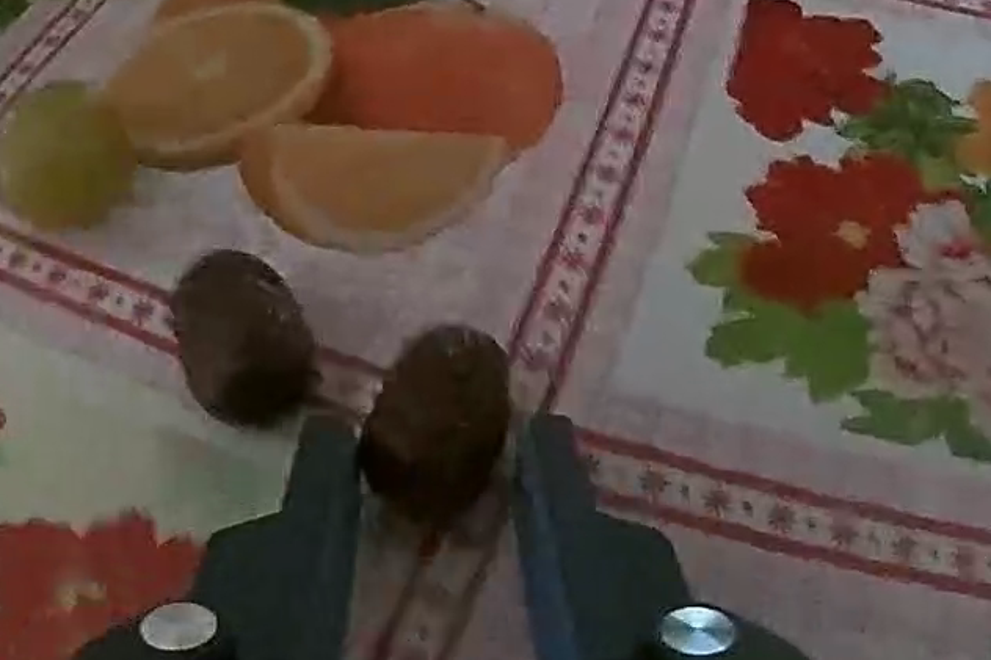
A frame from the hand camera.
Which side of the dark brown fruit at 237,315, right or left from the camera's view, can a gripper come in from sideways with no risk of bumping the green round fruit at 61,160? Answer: Right
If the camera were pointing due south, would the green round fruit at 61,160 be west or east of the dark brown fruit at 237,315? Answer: East
